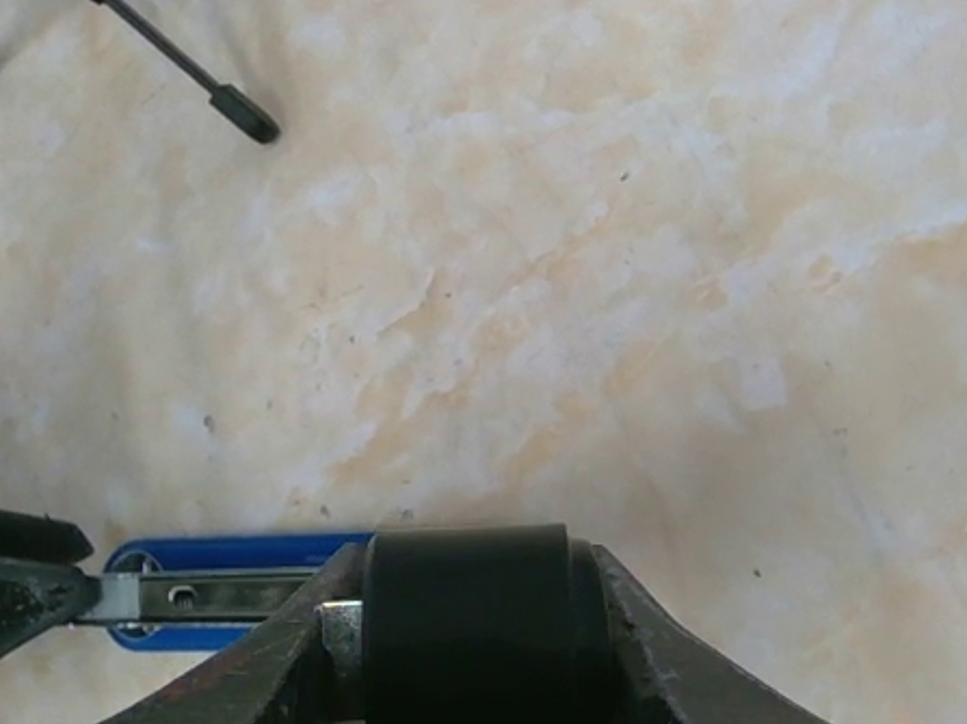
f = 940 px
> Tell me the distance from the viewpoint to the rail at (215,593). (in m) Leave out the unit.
0.282
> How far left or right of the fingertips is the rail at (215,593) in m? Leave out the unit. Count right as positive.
-0.082
